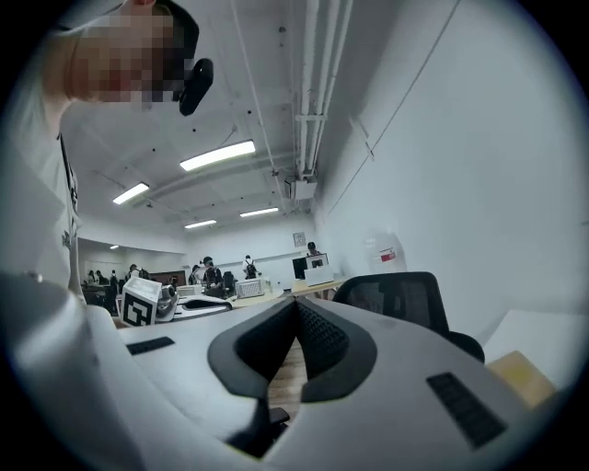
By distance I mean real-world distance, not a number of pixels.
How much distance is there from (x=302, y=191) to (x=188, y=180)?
307.2cm

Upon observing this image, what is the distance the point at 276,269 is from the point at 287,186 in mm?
3273

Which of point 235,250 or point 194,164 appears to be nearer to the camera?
point 194,164

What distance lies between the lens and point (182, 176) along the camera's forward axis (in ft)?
9.423

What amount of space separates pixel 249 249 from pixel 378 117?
5.329m

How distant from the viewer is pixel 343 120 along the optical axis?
1620 mm

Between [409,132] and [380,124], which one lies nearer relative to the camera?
[409,132]

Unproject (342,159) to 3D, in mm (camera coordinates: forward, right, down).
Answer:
(2027, 759, -1148)

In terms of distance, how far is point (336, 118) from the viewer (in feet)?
5.941

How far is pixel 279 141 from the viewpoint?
2.705 metres

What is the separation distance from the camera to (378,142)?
3.669ft

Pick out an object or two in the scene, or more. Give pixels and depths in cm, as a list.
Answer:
- chair (400, 295): 31.9 cm

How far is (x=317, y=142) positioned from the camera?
6.098 ft

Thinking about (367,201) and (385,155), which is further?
(367,201)

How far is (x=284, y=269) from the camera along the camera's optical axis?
5279 mm

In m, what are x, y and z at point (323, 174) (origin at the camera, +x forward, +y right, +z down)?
(3.219, 0.682, -1.386)

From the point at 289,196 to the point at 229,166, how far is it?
178.4 cm

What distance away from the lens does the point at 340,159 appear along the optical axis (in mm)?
2083
